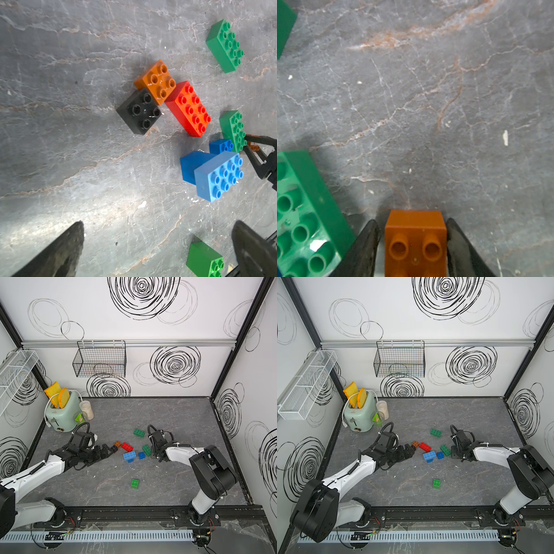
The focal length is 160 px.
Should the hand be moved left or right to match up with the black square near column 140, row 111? left
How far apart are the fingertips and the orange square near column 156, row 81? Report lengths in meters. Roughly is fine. 0.12 m
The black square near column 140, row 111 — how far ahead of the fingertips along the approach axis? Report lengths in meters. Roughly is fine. 0.08 m
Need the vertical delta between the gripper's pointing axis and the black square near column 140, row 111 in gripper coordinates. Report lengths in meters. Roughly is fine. 0.05 m up
